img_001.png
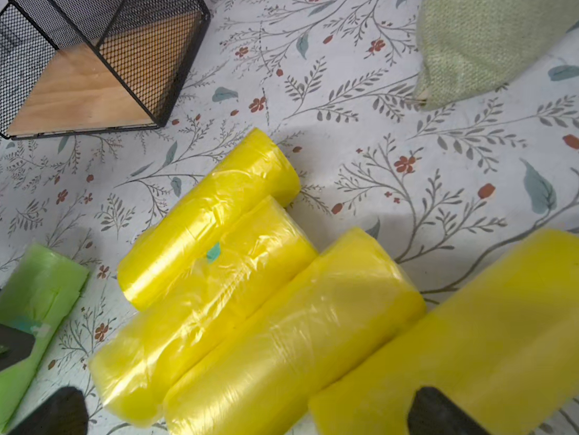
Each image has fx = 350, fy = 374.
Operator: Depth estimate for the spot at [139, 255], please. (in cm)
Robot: Roughly 22.6 cm
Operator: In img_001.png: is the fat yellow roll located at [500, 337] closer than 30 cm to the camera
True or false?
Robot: True
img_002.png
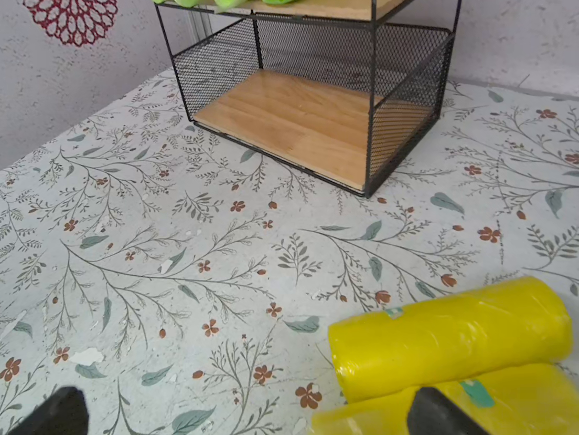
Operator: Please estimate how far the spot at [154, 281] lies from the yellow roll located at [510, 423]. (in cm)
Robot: Roughly 28.2 cm
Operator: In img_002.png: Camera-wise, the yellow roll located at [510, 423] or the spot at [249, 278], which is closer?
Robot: The yellow roll located at [510, 423]
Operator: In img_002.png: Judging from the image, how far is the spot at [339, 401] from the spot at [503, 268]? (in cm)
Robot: Roughly 16.9 cm
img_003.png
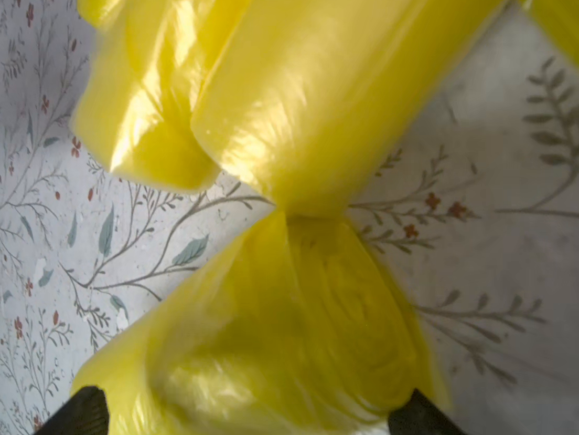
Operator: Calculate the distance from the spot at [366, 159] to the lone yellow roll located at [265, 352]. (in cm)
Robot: Roughly 5.1 cm
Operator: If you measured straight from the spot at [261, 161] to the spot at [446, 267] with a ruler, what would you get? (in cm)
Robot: Roughly 6.1 cm
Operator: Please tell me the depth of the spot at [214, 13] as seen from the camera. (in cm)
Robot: Roughly 9.2 cm
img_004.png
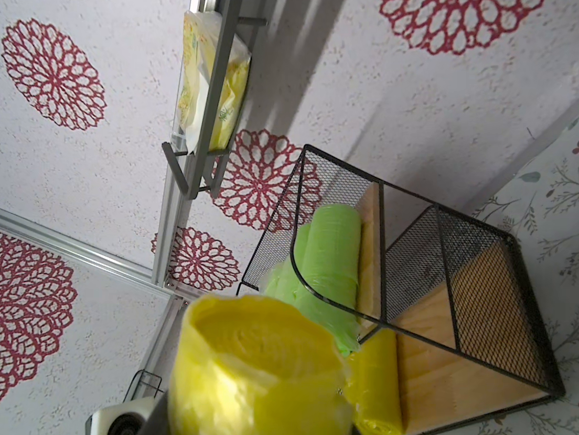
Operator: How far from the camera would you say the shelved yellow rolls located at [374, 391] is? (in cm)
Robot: Roughly 47.8 cm
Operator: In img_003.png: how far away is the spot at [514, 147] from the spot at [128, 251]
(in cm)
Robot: Roughly 18.1 cm
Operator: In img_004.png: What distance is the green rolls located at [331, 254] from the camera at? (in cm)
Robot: Roughly 34.4 cm
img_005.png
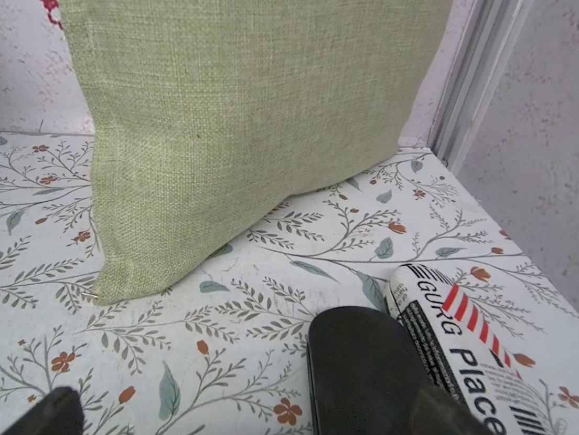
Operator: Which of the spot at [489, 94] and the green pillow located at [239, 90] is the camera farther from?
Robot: The spot at [489, 94]
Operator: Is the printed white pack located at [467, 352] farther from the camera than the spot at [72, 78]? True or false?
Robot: False
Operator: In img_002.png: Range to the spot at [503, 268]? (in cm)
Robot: Roughly 30.8 cm
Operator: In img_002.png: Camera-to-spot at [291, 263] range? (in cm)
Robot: Roughly 33.1 cm
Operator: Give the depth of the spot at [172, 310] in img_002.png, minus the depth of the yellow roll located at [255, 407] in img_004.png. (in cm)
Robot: 24.4 cm
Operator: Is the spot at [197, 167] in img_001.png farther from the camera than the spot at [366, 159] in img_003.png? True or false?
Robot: True
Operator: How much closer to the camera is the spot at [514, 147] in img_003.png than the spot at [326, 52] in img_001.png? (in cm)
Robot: 22.6 cm
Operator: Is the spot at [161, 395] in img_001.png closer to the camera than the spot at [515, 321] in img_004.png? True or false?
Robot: True
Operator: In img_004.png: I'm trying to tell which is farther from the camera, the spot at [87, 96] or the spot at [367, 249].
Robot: The spot at [87, 96]
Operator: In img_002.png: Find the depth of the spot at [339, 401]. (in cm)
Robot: Roughly 24.9 cm
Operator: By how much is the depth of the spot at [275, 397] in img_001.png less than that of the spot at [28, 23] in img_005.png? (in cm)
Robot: 23.8 cm
